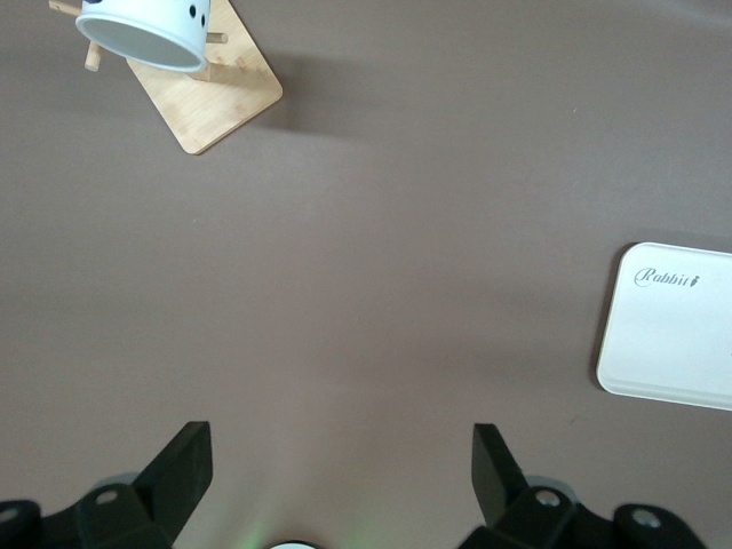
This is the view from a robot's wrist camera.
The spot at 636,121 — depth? About 59.3 centimeters from the camera.
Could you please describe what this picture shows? The picture shows a grey-brown surface with a white cup on a wooden stand at the upper left, a white rectangular object with rounded corners at the right, and two black gripper fingers at the bottom.
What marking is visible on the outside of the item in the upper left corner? Dark spots
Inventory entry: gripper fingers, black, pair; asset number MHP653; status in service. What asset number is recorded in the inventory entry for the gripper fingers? MHP653
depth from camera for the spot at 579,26 57.8 centimeters or so.
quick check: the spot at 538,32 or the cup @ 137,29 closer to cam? The cup @ 137,29, it seems.
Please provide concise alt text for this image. Robot gripper above a mostly empty tabletop
